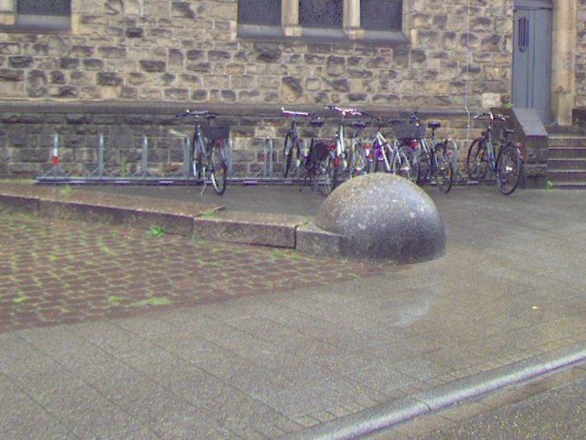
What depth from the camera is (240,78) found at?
12.8 meters

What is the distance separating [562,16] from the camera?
15.1 metres

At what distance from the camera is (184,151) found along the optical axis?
40.4 ft

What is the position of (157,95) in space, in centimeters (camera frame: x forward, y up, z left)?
(1250, 180, 201)

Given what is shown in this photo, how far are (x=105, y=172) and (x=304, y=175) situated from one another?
2849 mm

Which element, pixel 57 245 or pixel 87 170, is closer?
pixel 57 245

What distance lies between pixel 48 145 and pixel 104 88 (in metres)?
1.11

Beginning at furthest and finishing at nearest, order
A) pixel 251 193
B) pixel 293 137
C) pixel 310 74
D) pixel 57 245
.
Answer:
pixel 310 74 > pixel 293 137 > pixel 251 193 > pixel 57 245

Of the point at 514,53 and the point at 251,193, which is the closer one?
the point at 251,193

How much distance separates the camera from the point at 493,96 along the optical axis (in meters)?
13.8

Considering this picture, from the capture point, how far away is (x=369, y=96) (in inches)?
523

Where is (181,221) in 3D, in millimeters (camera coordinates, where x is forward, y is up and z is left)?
(8313, -3, 1076)

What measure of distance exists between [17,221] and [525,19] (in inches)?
409

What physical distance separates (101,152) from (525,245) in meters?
6.11

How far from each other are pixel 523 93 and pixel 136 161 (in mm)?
7383

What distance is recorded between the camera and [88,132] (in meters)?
12.2

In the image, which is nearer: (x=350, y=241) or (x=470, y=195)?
(x=350, y=241)

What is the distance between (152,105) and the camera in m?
12.4

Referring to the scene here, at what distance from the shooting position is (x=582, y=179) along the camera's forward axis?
1332cm

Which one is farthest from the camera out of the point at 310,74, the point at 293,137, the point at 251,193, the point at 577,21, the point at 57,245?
the point at 577,21

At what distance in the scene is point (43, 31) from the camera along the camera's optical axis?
473 inches

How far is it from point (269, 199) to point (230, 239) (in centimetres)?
286

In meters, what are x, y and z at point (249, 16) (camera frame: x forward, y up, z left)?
(13.07, 3.10, 0.68)
